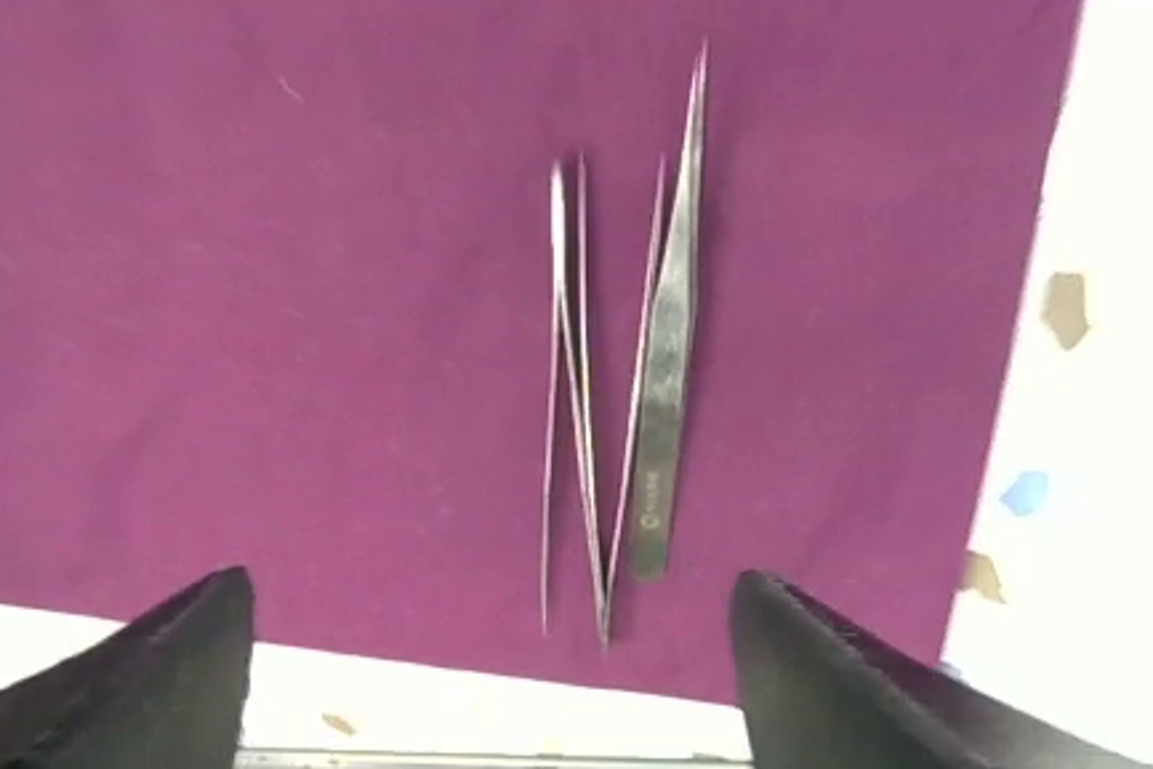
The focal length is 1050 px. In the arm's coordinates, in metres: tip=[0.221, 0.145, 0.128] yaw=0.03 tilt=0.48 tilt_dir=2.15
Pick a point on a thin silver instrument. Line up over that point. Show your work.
Thin silver instrument: at (677, 283)
Where the gripper would land: (623, 331)
Offset right in the picture ≈ 0.012 m
Offset up in the picture ≈ 0.015 m
Picture right, in the arm's axes = (cos(yaw), sin(yaw)) = (cos(0.03), sin(0.03)) = (1.000, 0.030)
Picture up, in the arm's axes = (-sin(yaw), cos(yaw)) = (-0.030, 1.000)
Move = offset right * picture right + offset up * picture up = 0.012 * (1.000, 0.030) + 0.015 * (-0.030, 1.000) = (0.012, 0.015) m
New position = tip + move = (0.221, 0.145) + (0.012, 0.015) = (0.233, 0.160) m
Length of the move = sqrt(0.012^2 + 0.015^2) = 0.019 m
Lined up before the move (within 0.02 m)? 0.019 < 0.02, so yes
